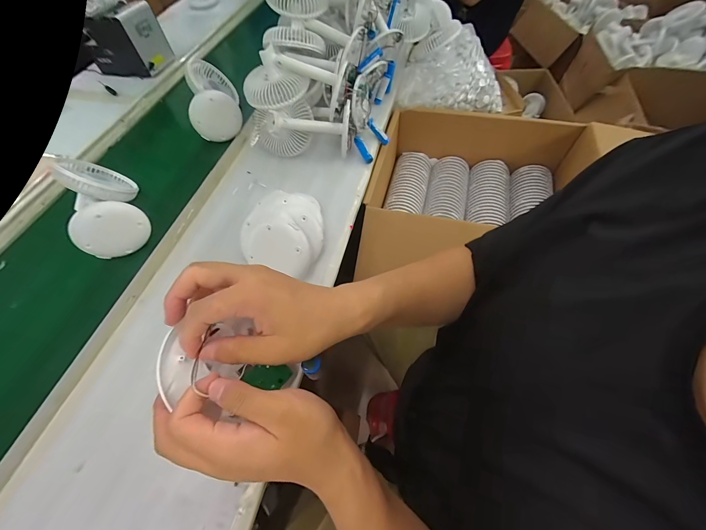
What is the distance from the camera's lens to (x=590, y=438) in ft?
0.530

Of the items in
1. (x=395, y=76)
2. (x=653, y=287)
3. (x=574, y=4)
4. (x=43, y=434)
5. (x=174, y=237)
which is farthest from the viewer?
(x=574, y=4)

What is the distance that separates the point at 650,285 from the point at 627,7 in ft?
6.585

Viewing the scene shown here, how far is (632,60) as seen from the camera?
1.182 meters

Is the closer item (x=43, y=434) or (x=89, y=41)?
(x=43, y=434)

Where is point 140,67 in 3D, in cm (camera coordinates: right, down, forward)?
(-62.3, -57.8, 87.3)

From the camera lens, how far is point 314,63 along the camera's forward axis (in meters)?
0.651

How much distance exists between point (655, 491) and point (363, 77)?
29.16 inches

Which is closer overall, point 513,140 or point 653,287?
point 653,287

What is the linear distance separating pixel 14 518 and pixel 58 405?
0.132 metres

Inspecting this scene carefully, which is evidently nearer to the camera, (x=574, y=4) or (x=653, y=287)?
(x=653, y=287)

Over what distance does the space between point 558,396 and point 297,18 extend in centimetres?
77.2

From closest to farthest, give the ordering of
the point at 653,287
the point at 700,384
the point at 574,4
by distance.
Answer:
the point at 700,384, the point at 653,287, the point at 574,4

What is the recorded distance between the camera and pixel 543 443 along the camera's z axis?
0.604 ft

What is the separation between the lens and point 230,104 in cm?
68.2

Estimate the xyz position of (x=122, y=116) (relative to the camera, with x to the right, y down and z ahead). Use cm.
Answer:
(-61.8, -39.9, 79.7)

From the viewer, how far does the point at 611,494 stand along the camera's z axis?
145mm

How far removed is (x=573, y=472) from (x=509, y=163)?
2.804ft

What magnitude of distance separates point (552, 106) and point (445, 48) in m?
0.854

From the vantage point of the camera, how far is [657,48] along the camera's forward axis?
120.6 centimetres

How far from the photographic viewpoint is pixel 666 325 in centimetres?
15.3

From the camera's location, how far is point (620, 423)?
0.152 metres

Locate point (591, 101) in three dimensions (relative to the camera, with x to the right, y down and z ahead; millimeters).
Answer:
(924, -635, 1154)
